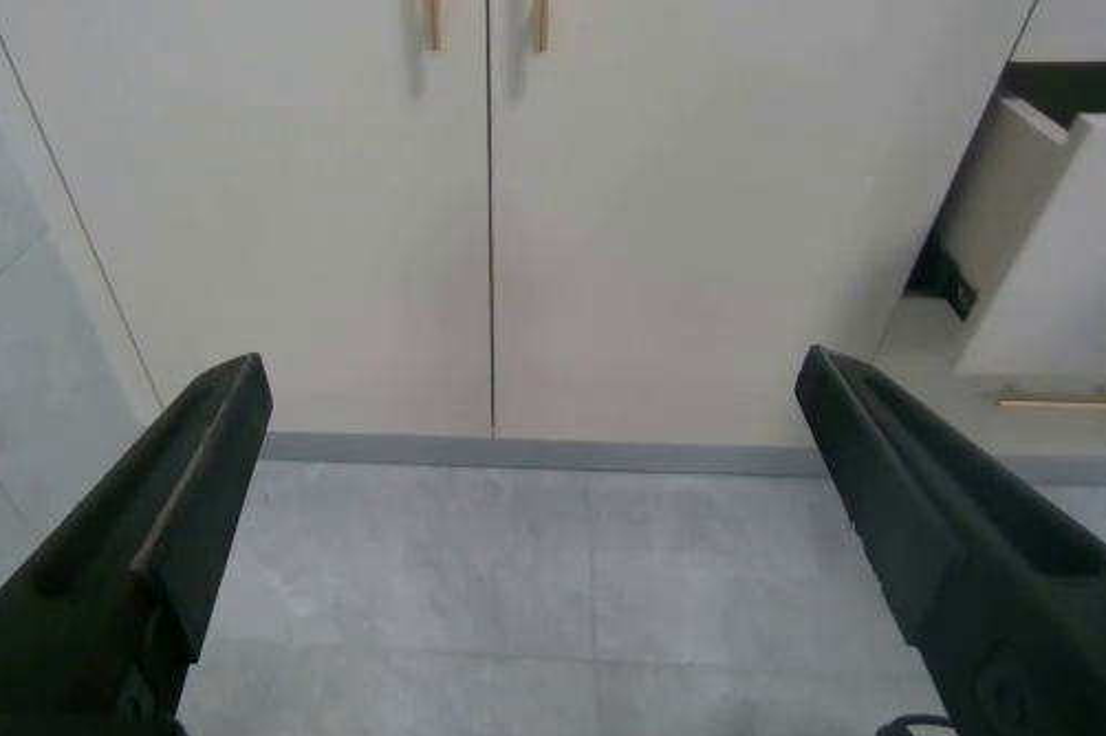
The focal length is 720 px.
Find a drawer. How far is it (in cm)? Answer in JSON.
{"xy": [1063, 230], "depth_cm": 54.0}
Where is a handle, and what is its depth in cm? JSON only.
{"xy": [543, 34], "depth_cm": 54.1}
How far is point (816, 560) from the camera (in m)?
0.869
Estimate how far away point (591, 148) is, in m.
0.623
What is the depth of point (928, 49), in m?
0.549
